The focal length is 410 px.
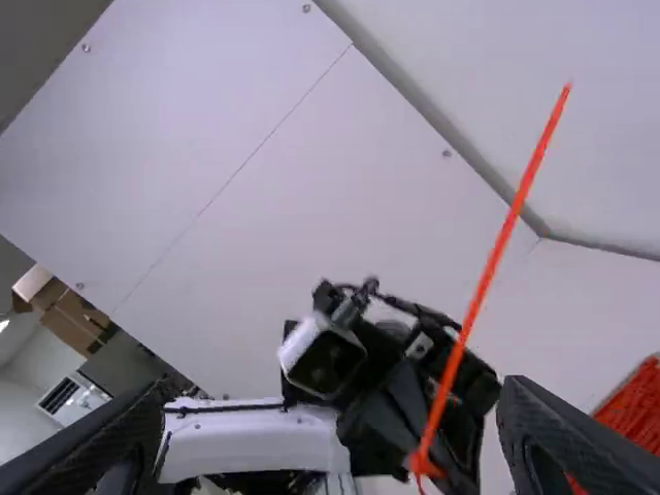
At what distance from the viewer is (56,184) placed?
0.812m

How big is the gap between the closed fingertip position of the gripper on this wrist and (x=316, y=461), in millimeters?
304

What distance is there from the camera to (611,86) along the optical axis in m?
0.470

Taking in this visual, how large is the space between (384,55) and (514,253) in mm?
527

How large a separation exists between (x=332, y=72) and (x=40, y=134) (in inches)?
23.47

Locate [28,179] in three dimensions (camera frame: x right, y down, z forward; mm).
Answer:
(-611, -146, 807)

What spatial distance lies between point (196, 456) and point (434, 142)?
0.751 m

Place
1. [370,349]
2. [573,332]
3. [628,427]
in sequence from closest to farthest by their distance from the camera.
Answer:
[370,349] → [628,427] → [573,332]

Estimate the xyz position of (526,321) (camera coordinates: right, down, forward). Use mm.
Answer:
(378, 133, 779)

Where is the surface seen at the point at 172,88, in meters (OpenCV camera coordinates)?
(-0.316, -0.328, 0.802)

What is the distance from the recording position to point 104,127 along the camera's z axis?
0.802m

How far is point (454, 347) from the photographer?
0.264 meters

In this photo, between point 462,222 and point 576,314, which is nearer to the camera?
point 576,314

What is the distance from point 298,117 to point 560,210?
565 millimetres

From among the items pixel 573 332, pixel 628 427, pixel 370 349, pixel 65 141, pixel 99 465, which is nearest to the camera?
pixel 99 465

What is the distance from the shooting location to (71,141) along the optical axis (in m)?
0.801

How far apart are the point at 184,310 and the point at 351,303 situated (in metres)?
0.710

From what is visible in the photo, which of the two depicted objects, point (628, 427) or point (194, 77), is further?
point (194, 77)

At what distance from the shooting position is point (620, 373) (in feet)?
1.836

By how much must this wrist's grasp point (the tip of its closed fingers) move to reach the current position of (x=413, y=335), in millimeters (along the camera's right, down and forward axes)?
(55, 22, 180)

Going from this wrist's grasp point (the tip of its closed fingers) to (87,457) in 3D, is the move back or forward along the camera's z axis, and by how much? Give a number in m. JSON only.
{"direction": "back", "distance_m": 0.028}

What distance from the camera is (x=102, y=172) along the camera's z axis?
81.6 cm

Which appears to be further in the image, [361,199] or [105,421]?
[361,199]

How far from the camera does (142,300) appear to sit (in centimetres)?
86.3

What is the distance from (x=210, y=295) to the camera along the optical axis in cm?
87.4

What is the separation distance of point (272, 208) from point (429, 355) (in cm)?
64.0

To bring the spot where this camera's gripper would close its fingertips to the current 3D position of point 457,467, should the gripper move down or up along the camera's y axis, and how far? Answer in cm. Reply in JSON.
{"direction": "down", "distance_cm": 7.3}
